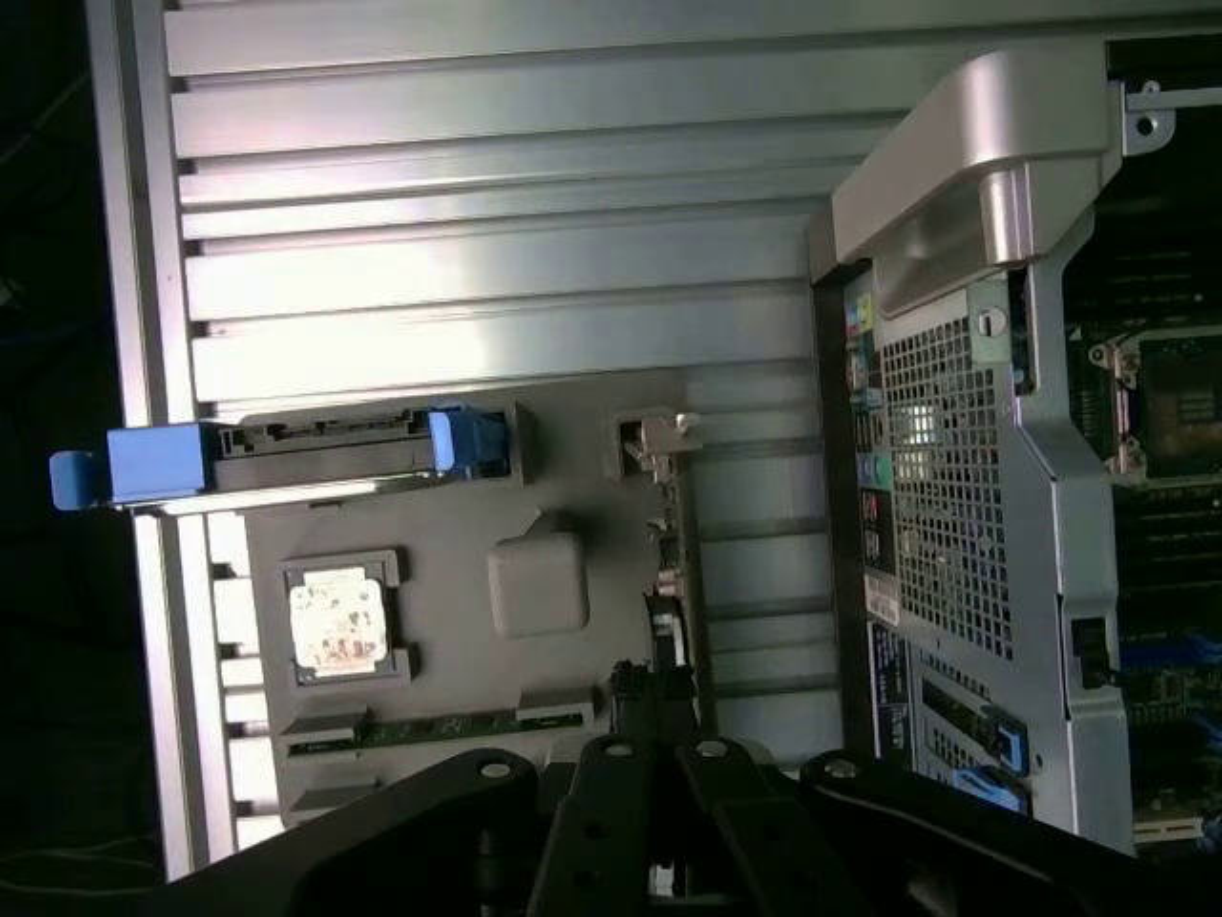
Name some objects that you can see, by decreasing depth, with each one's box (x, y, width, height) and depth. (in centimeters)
1. metal bracket: [1088, 336, 58, 149], 35.4 cm
2. CPU processor: [281, 550, 118, 136], 35.0 cm
3. metal bracket: [622, 413, 81, 72], 24.7 cm
4. silver computer case: [810, 42, 399, 808], 24.2 cm
5. metal bracket: [1123, 80, 53, 77], 20.6 cm

